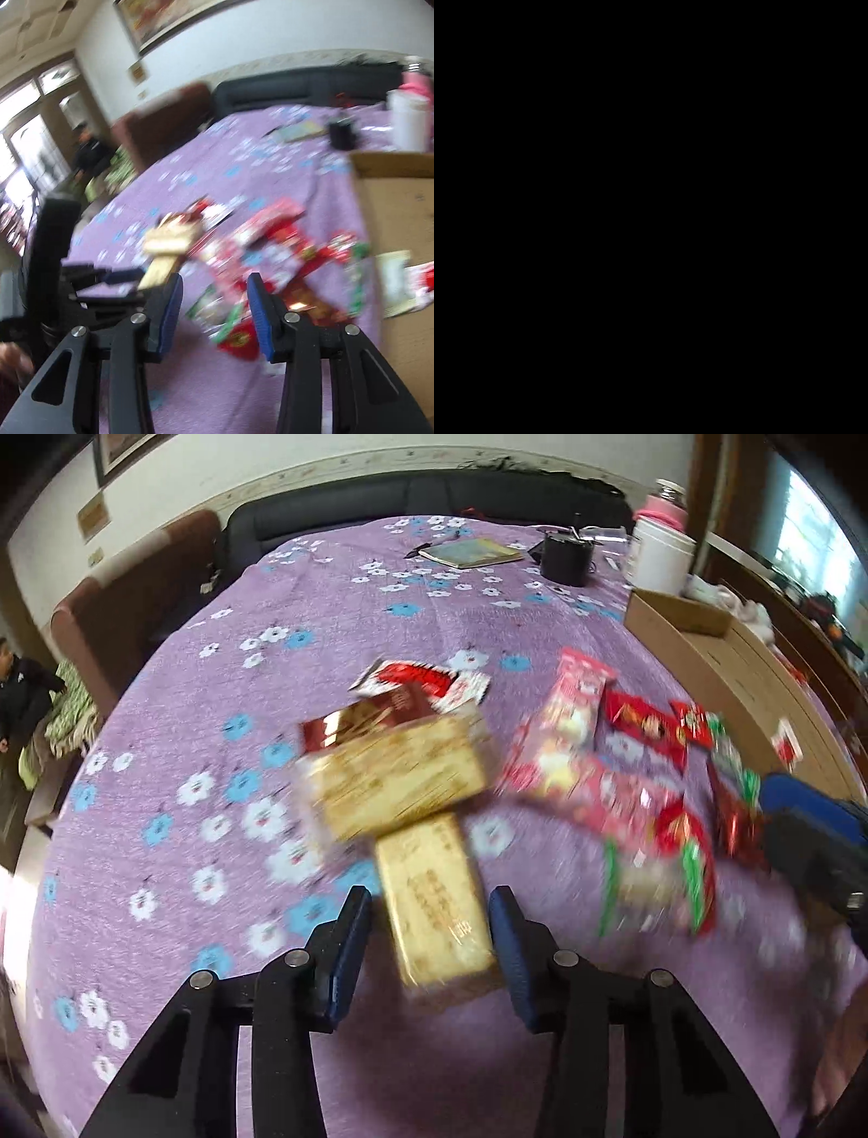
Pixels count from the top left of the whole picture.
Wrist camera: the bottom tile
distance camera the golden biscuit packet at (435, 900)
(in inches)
4.6 inches from the camera.
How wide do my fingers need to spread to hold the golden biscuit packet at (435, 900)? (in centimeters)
Just about 3.6 centimeters.
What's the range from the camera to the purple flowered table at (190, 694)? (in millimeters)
Around 200 millimeters.
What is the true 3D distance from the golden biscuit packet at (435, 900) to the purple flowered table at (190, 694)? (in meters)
Around 0.238 meters.
